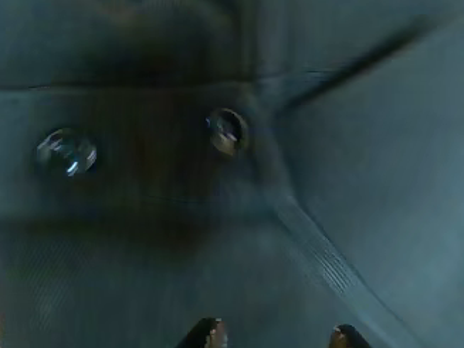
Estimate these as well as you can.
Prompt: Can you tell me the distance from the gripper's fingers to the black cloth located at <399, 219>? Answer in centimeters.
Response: Distance is 10 centimeters.

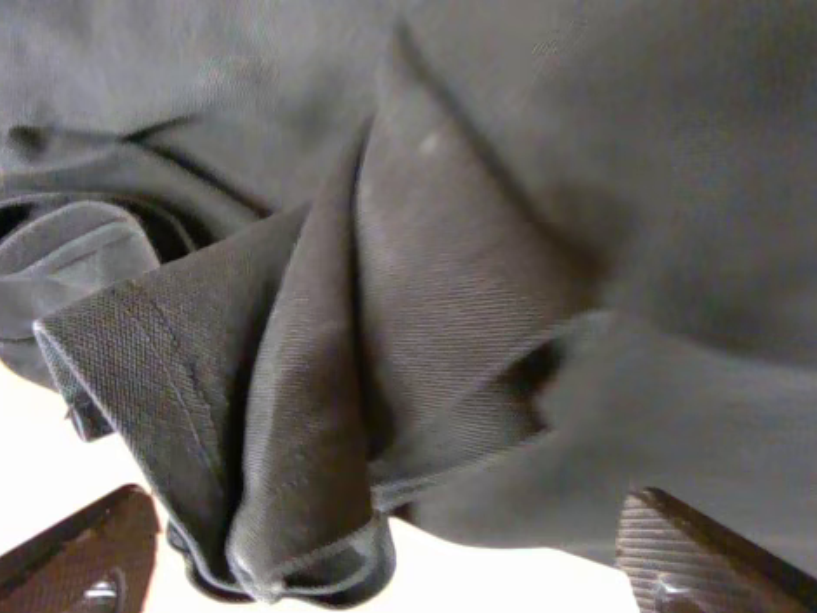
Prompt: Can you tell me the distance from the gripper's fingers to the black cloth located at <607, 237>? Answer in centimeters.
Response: Distance is 9 centimeters.

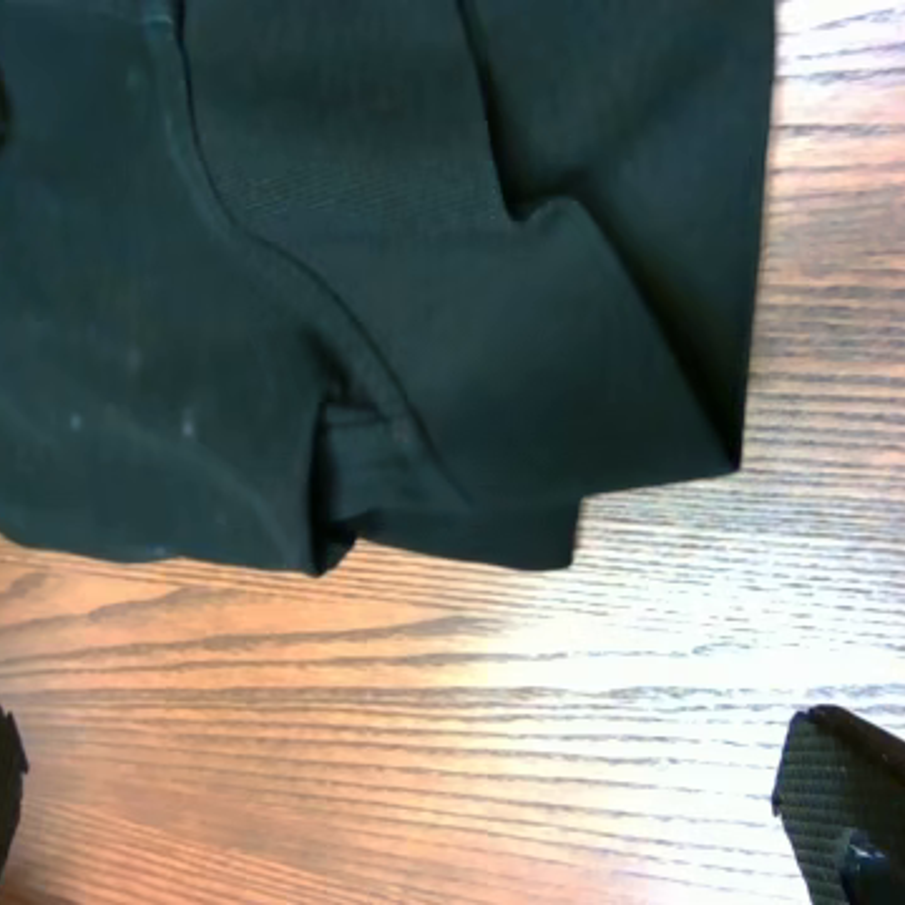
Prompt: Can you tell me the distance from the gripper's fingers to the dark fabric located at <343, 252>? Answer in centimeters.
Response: Distance is 15 centimeters.

